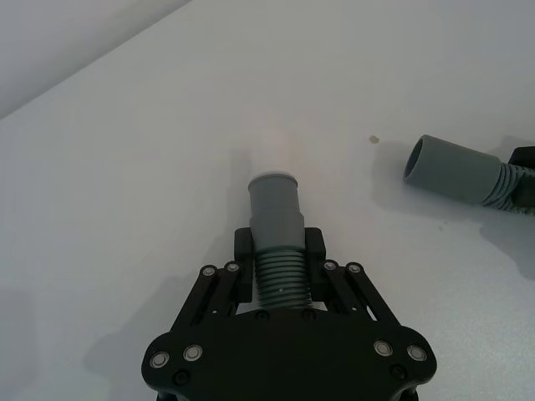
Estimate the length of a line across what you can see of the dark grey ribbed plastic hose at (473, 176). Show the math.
True size ≈ 2.9 cm
Endpoints: (465, 203), (481, 152)
Apparent size = √((481 - 465)² + (203 - 152)²) = 53 px
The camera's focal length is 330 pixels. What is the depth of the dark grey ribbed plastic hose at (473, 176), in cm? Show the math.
Distance from the camera = focal length · true size / apparent size = 330 · 2.9 / 53 = 18.1 cm
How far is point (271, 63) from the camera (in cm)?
21.9
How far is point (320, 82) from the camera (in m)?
0.221
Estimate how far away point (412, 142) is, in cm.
21.3
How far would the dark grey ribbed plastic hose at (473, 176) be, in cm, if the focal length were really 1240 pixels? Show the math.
Distance from the camera = focal length · true size / apparent size = 1240 · 2.9 / 53 = 67.8 cm
